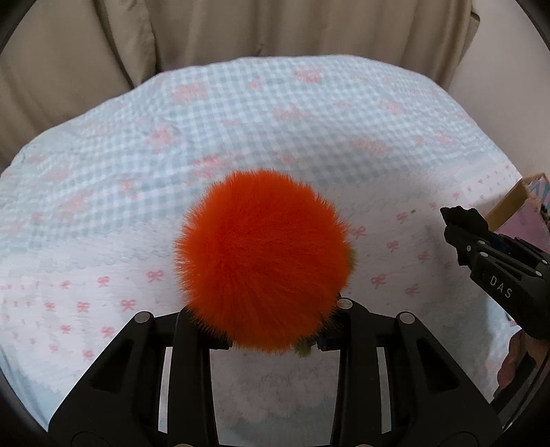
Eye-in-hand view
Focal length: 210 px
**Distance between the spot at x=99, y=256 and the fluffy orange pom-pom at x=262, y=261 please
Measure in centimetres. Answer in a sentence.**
A straight line from the spot at x=99, y=256 to the fluffy orange pom-pom at x=262, y=261 would be 17.5 cm long.

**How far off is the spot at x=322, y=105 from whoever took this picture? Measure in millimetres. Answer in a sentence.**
The depth of the spot at x=322, y=105 is 275 mm.

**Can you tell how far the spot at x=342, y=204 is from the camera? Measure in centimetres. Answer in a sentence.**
Along the camera's viewing axis, the spot at x=342, y=204 is 18.3 cm out.

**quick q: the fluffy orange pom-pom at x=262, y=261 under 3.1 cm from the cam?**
no

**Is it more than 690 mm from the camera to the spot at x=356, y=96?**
no

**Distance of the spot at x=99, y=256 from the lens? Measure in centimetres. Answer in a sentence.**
The spot at x=99, y=256 has a depth from the camera of 13.9 cm.

